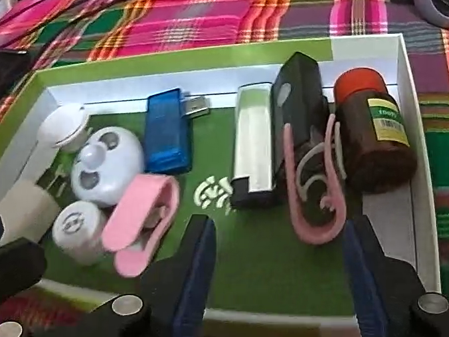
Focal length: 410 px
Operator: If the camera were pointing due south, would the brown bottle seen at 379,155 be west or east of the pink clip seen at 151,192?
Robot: west
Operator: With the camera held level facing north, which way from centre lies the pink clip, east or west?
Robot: west
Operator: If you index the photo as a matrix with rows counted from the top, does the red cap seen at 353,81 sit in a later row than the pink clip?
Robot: no
